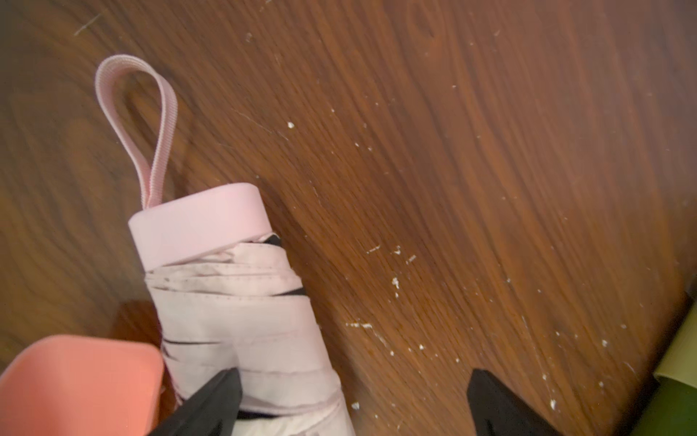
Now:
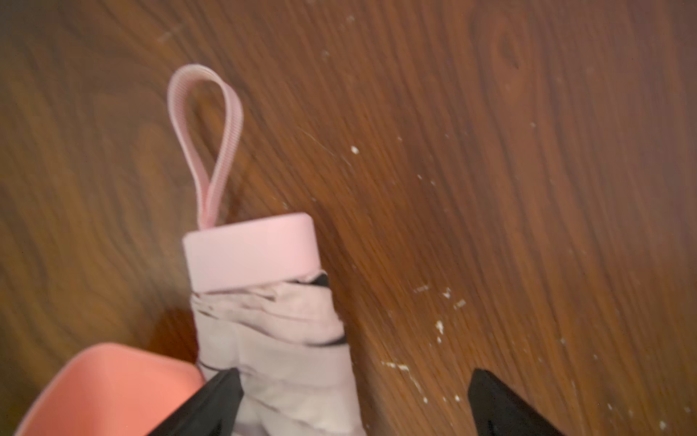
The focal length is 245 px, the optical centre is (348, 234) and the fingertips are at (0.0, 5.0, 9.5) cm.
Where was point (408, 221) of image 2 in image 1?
[352, 187]
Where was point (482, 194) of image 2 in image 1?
[417, 154]
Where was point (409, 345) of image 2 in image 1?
[369, 304]
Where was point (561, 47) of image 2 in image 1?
[469, 14]
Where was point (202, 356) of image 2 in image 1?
[165, 333]
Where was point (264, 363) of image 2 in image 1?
[229, 323]
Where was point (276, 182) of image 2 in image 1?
[217, 164]
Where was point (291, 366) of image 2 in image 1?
[257, 319]
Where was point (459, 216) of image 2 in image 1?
[398, 177]
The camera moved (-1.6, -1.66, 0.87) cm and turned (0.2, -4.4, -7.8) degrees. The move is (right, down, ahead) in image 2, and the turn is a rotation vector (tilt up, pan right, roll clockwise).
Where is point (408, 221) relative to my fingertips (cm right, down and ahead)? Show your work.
Match in image 1: (352, 187)
Lens distortion: small
Without the rotation = (352, 187) rotated by (-0.2, 4.4, 7.8) degrees = (377, 190)
Parallax in x = 377 − 408 = -31 px
Pixels from centre = 377 − 348 = 29 px
Depth = (focal length × move right − pixels from centre × move ahead) / parallax = (245 × (-1.6) − 29 × 0.87) / (-31) = (-392 − 25.23) / (-31) = -417.23 / (-31) = 13.5 cm
Right of the camera = (x − centre x) × depth / focal length = (408 − 348) × 13.5 / 245 = 3.3 cm
Down from the camera = (y − centre y) × depth / focal length = (221 − 234) × 13.5 / 245 = -0.7 cm
Offset = (right, down, depth) − fingertips = (3.3, -0.7, 13.5) − (0.0, 5.0, 9.5) = (3.3, -5.7, 4.0) cm
If I closed now, would that point be between the fingertips? no
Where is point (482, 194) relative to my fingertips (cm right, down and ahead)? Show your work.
Match in image 1: (417, 154)
Lens distortion: small
Without the rotation = (417, 154) rotated by (-0.2, 4.4, 7.8) degrees = (448, 164)
Parallax in x = 448 − 482 = -34 px
Pixels from centre = 448 − 348 = 100 px
Depth = (focal length × move right − pixels from centre × move ahead) / parallax = (245 × (-1.6) − 100 × 0.87) / (-34) = (-392 − 87) / (-34) = -479 / (-34) = 14.1 cm
Right of the camera = (x − centre x) × depth / focal length = (482 − 348) × 14.1 / 245 = 7.7 cm
Down from the camera = (y − centre y) × depth / focal length = (194 − 234) × 14.1 / 245 = -2.3 cm
Offset = (right, down, depth) − fingertips = (7.7, -2.3, 14.1) − (0.0, 5.0, 9.5) = (7.7, -7.3, 4.6) cm
If I closed now, would that point be between the fingertips? no
